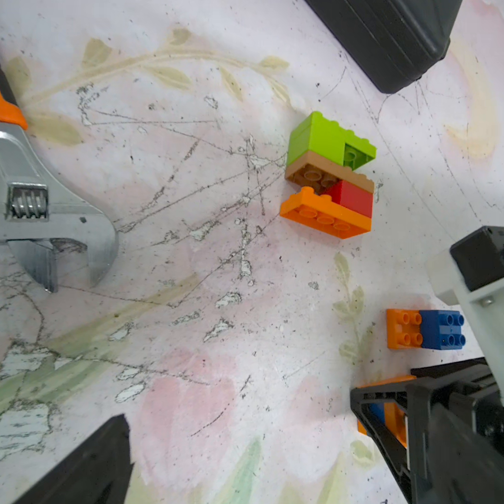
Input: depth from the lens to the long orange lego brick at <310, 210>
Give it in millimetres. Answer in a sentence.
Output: It's roughly 220 millimeters from the lens.
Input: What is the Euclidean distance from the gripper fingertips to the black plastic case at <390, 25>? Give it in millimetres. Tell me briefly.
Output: About 294 millimeters from the black plastic case.
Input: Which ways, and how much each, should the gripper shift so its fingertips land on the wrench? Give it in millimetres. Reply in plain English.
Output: 119 millimeters to the left, 38 millimeters up and 82 millimeters forward in the gripper frame.
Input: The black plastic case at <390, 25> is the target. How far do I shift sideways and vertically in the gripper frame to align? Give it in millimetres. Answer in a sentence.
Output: The in-plane displacement from the gripper axis to the black plastic case at <390, 25> amounts to 91 millimeters to the right and 132 millimeters up.
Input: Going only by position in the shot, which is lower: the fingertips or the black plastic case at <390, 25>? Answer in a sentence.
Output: The fingertips are lower in the shot.
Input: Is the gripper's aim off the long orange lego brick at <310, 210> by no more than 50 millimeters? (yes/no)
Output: Yes
